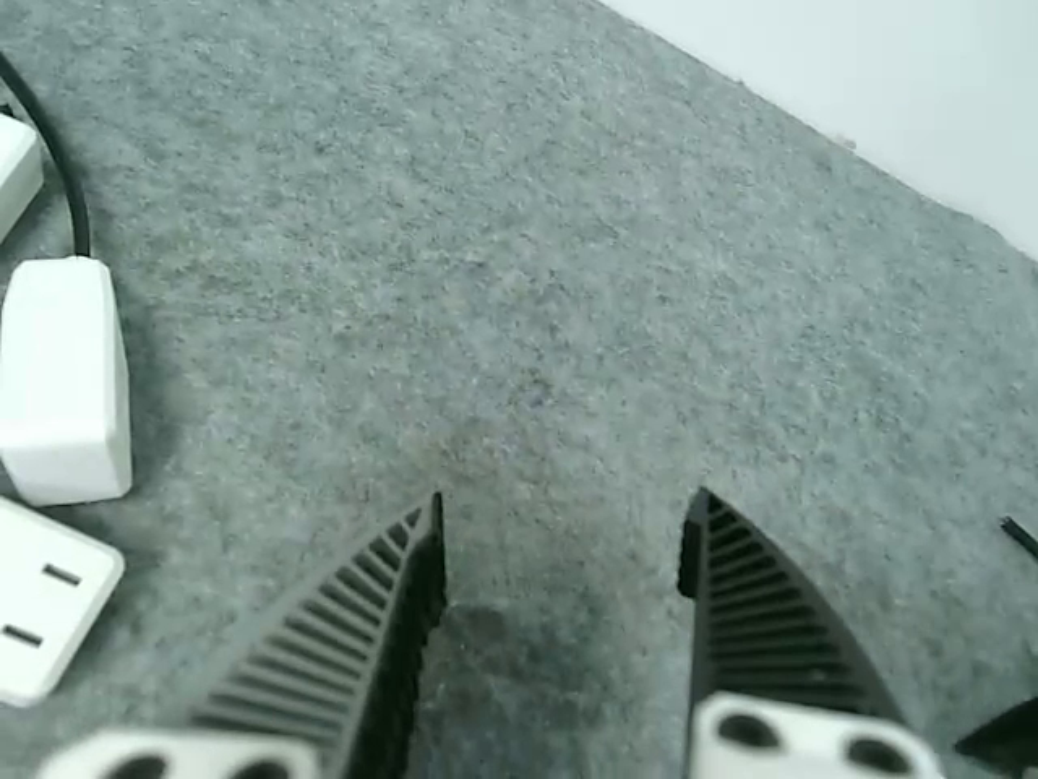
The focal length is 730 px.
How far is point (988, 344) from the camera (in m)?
0.397
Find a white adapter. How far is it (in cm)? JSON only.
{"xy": [62, 356], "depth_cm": 15.0}
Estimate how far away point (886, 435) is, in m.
0.314
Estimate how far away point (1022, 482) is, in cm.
34.2
